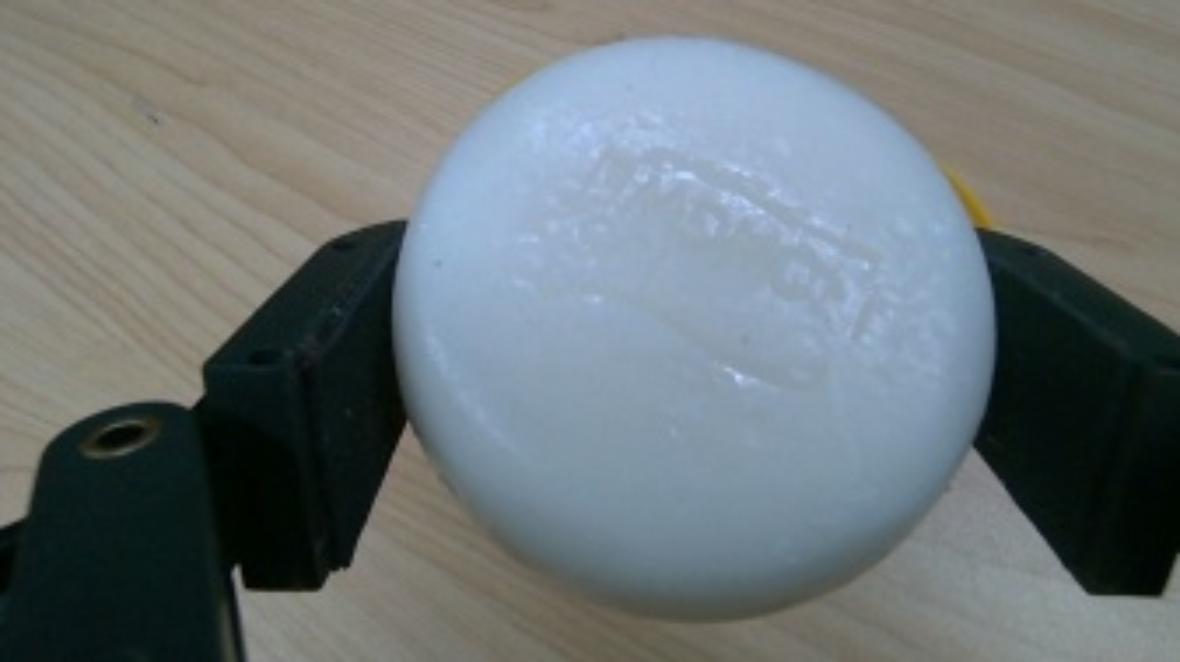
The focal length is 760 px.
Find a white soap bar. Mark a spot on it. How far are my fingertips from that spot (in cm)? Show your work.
Where the fingertips would meet: pixel (671, 289), depth ≈ 11.2 cm
White soap bar: pixel (698, 306), depth ≈ 7.5 cm
Forward = object depth − fingertip depth = 7.5 − 11.2 = -3.7 cm
Right of the fingertips ≈ 0.0 cm
Down from the fingertips ≈ 0.0 cm
Distance = √(forward² + right² + down²) = √((-3.7)² + 0.0² + 0.0²) = 3.7 cm
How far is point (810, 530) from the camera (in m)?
0.070
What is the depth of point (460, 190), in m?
0.082
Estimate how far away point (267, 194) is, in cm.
24.6
